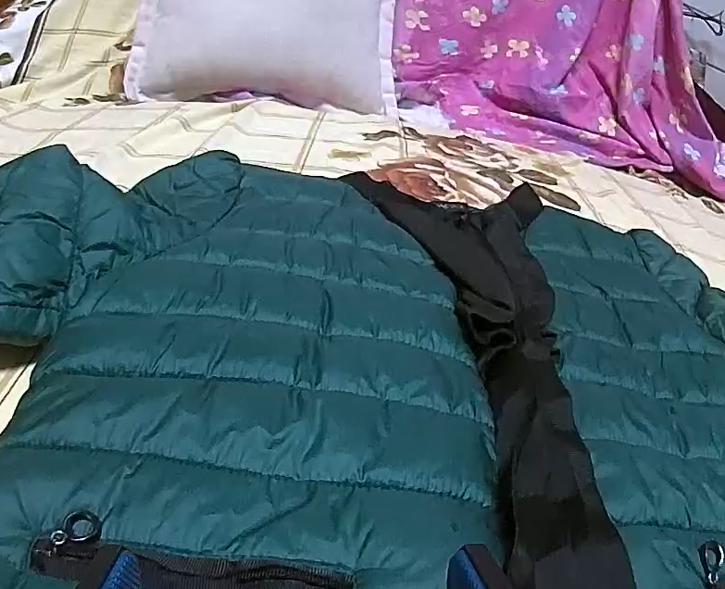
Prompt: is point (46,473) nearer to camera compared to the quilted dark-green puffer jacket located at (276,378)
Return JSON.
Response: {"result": true}

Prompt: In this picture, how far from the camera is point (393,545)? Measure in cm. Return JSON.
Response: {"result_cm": 17.6}

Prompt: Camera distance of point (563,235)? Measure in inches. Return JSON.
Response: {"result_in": 16.9}

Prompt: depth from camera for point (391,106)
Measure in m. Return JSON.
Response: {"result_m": 0.878}

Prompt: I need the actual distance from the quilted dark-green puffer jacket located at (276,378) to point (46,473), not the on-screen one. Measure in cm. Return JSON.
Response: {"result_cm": 10.4}

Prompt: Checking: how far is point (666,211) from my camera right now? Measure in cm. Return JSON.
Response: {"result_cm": 67.3}

